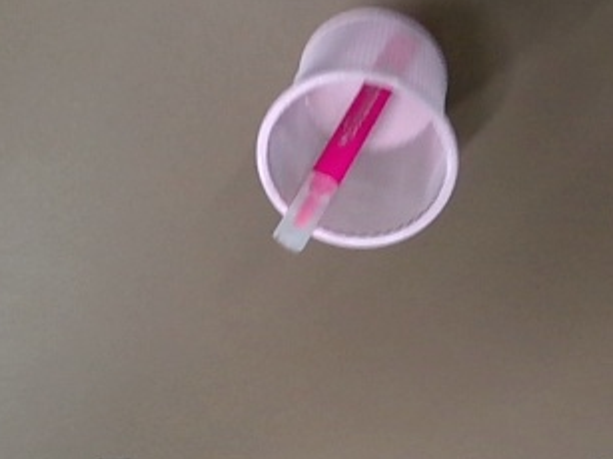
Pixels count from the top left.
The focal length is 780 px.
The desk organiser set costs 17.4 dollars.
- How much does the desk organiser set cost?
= The desk organiser set costs 17.4 dollars.
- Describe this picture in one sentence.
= A pink marker with a clear cap stands in a pale pink mesh cup on a plain brownish-grey surface.
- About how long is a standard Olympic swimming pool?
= 50 metres
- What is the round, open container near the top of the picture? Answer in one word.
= Cup
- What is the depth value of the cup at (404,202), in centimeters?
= 39.6
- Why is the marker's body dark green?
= The marker's body is not dark green; it is bright pink.
